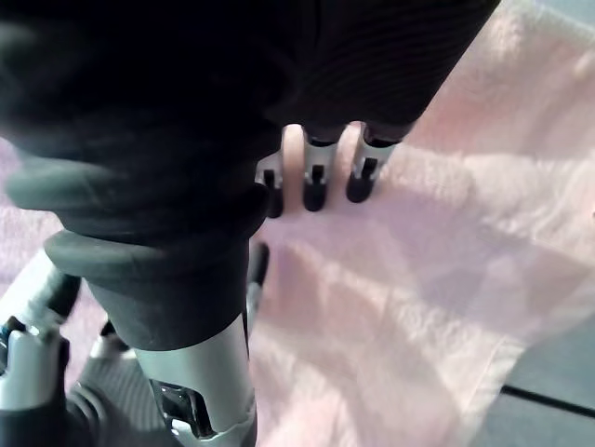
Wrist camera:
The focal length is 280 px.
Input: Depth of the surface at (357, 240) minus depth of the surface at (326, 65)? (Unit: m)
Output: 0.168 m
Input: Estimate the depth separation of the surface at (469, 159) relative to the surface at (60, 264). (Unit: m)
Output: 0.146 m
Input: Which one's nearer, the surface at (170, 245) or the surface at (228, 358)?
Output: the surface at (170, 245)
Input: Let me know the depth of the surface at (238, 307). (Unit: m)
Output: 0.081 m
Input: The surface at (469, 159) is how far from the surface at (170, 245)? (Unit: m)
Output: 0.225 m
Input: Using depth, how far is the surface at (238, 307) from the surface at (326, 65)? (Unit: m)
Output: 0.065 m
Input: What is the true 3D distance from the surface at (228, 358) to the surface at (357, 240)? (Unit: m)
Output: 0.163 m
